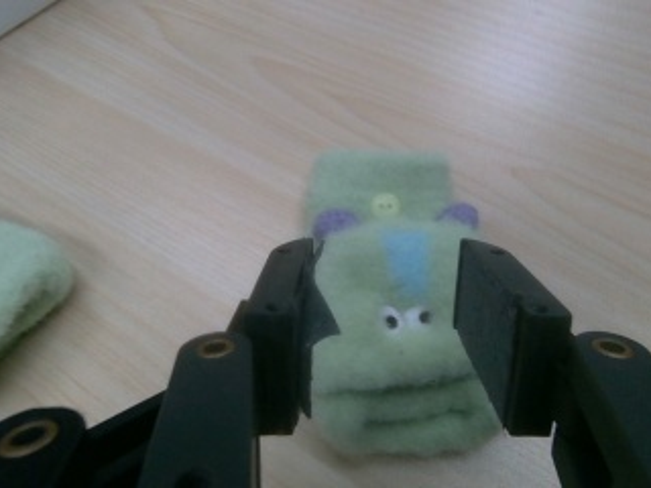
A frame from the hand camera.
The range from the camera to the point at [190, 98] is 23 centimeters.
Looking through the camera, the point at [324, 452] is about 14 centimeters away.
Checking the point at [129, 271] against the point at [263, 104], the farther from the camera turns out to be the point at [263, 104].
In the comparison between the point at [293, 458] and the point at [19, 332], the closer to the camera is the point at [293, 458].
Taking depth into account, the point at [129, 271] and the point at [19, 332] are 4 centimeters apart.
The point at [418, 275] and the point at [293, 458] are 7 centimeters apart.
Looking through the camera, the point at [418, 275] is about 14 centimeters away.
